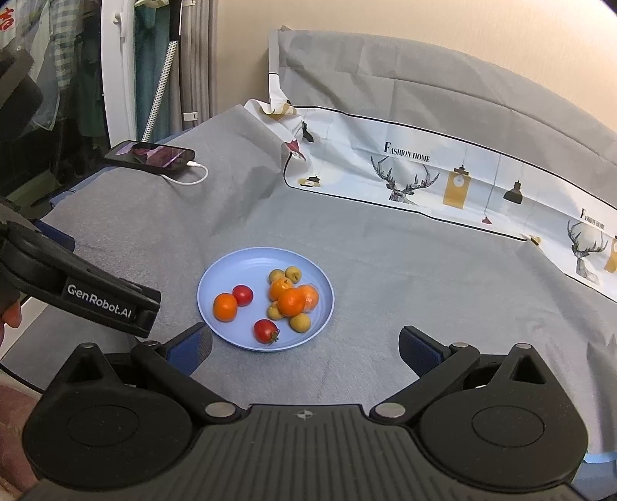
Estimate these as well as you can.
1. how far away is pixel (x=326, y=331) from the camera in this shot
406 millimeters
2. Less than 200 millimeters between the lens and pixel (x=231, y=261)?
No
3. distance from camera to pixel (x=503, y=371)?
65 millimeters
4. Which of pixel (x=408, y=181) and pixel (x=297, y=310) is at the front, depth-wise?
Pixel (x=297, y=310)
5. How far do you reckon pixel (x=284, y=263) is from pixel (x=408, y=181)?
456 millimeters
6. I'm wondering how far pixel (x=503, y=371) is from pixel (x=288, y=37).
924 millimeters
